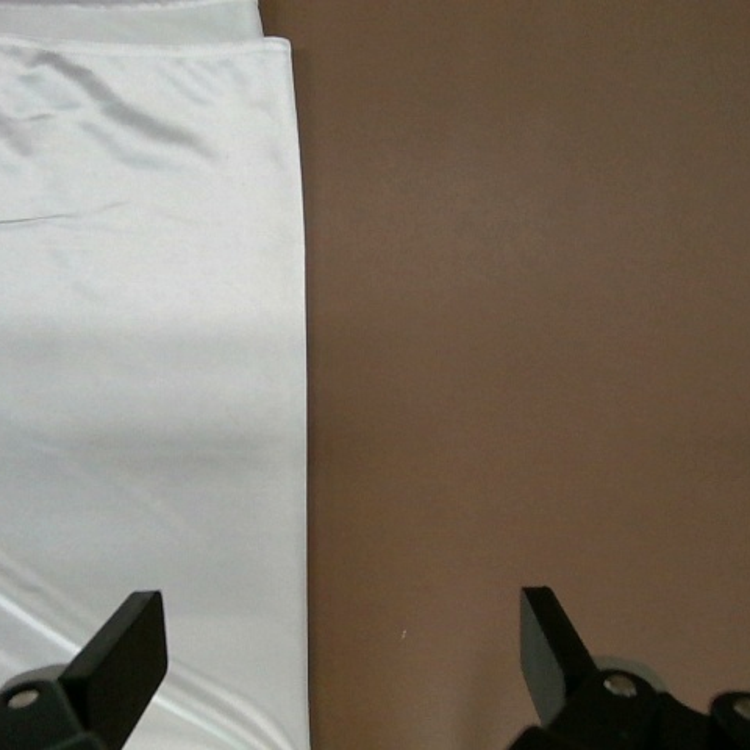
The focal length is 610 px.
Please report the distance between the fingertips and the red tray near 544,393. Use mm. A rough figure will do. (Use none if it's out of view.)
none
